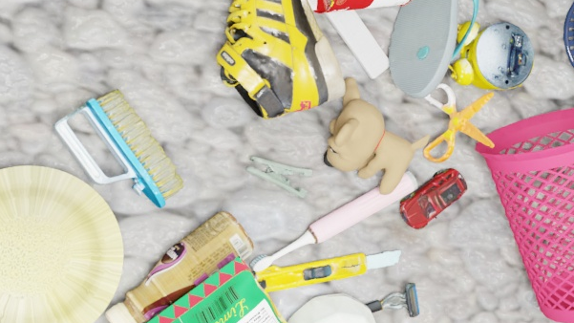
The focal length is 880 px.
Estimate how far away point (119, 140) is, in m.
0.895
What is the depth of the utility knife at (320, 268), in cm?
102.3
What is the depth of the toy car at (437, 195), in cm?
106.7
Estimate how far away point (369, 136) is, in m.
0.958
